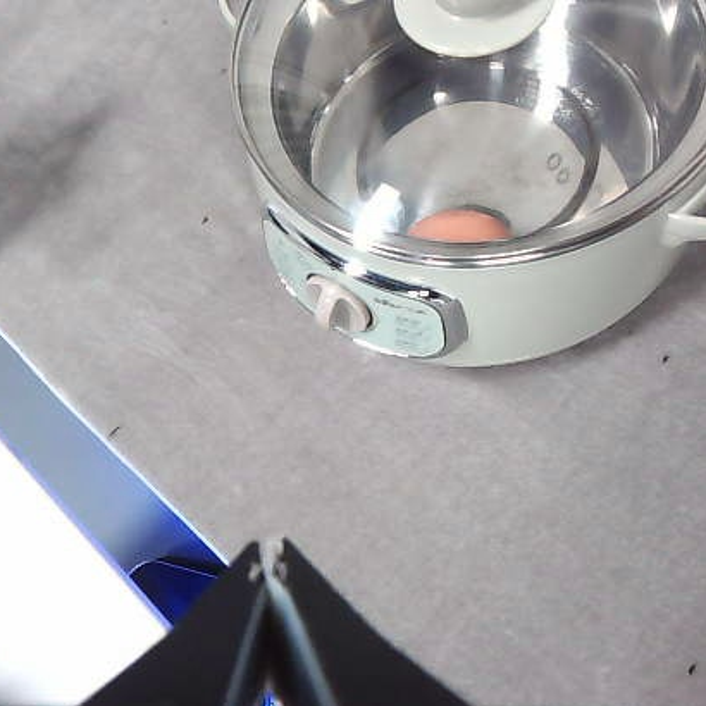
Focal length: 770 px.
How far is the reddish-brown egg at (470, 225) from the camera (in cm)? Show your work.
Physical size ≈ 5.1 cm
Opposite edges: (415, 225), (505, 225)
Apparent size = 505 - 415 = 90 px
Distance from the camera = focal length × physical size / apparent size = 770 × 5.1 / 90 = 43.6 cm
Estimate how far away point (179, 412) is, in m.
0.49
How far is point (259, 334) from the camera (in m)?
0.49
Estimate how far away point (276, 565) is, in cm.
11.8
